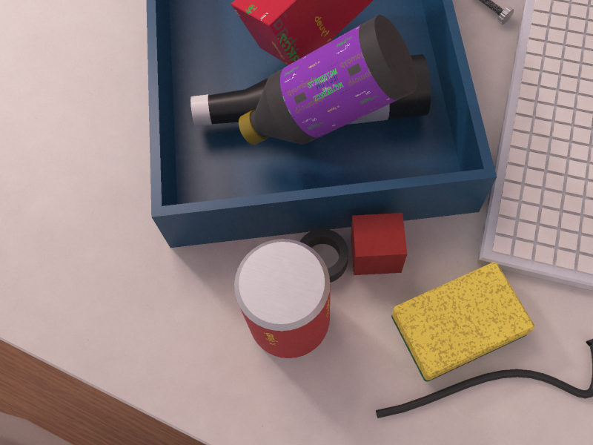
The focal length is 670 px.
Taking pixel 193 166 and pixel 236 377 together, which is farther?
pixel 193 166

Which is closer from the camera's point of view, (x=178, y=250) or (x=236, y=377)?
(x=236, y=377)

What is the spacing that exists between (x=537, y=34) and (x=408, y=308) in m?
0.336

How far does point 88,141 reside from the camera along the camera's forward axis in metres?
0.698

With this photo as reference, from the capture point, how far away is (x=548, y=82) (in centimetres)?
68.1

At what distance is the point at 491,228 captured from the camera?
625 millimetres

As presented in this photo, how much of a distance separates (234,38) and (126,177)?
0.648 feet

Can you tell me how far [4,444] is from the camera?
0.854 meters

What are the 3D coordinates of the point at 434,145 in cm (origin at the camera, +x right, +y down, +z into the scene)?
(13.8, -7.7, 67.4)

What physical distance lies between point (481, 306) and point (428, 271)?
6.3 centimetres

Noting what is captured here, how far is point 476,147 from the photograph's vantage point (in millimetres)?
596

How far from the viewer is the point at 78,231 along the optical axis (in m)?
0.658

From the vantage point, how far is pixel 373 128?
685 millimetres

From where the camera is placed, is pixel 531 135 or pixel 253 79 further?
pixel 253 79

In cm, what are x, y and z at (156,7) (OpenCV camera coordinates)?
(-14.1, -21.7, 67.4)

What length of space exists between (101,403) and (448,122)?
95.3 cm

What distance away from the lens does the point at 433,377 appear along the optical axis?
576mm
